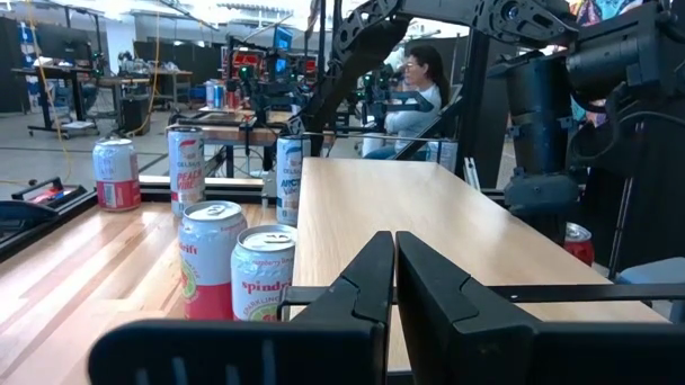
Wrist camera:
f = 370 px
The red canned beverage @ [579, 245] sideways from the fingers: how far?
(a) left: 207 millimetres (b) right: 207 millimetres
(b)
Forward gap along the gripper's pointing direction between gripper tips and the red canned beverage @ [579, 245]?
(a) 226 millimetres (b) 136 millimetres
(a)
